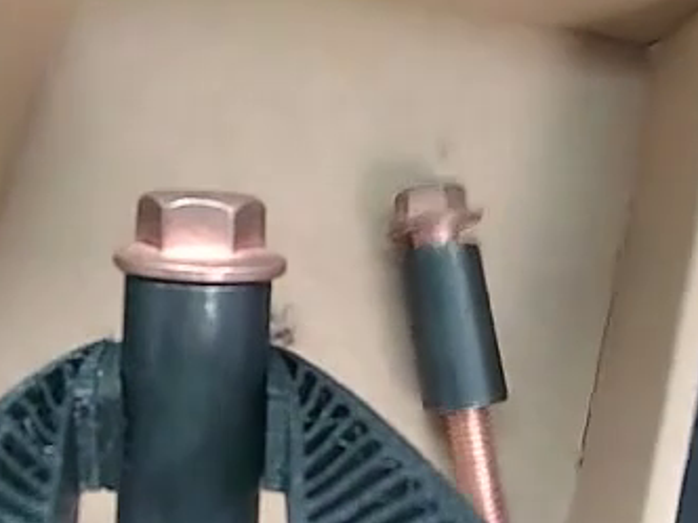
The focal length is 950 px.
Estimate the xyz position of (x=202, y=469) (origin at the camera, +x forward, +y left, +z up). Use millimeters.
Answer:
(119, 18, -26)

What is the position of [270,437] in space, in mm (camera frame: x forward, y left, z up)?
(125, 10, -23)

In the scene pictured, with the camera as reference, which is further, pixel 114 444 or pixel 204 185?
pixel 204 185

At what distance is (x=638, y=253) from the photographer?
21.7cm

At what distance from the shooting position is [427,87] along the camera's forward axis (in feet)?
0.762

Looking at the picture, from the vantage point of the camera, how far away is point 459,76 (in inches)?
9.15

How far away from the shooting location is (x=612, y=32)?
0.231 metres

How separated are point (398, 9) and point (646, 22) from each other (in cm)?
5.6

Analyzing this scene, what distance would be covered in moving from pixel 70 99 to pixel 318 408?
0.141 m

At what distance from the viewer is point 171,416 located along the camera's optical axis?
0.118m

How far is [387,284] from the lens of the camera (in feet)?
0.742

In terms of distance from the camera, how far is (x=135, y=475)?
120 mm

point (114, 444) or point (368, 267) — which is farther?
point (368, 267)

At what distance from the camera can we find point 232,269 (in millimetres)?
118

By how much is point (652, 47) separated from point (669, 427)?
3.65 inches

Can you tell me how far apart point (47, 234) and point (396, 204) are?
85mm

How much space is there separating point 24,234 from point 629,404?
141 mm

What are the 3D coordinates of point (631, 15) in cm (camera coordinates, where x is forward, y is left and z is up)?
(22.5, -6.3, 5.6)

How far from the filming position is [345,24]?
9.23 inches

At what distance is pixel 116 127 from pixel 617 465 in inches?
5.32
